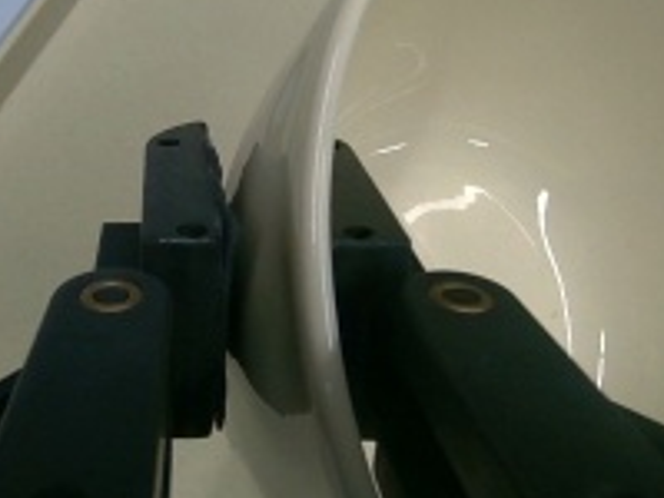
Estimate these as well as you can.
hey which is further back, the spot at pixel x=48, y=353 or the spot at pixel x=449, y=104 The spot at pixel x=449, y=104.
What distance is the spot at pixel x=566, y=280 from the camera at? 19.1 cm.
Determine whether the spot at pixel x=207, y=380 is located at a distance greater than 20 cm from the camera. No.
How far back from the lens is the spot at pixel x=436, y=167? 18.1 cm.
what is distance of the spot at pixel x=569, y=134 to the camera 18.1 cm.
Depth estimate for the spot at pixel x=496, y=237, please. 18.7 cm.
How distant is the spot at pixel x=436, y=167 from the spot at pixel x=449, y=104? 1.6 cm.
What's the length of the vector from the spot at pixel x=566, y=280 to the spot at pixel x=48, y=353? 15.1 cm.
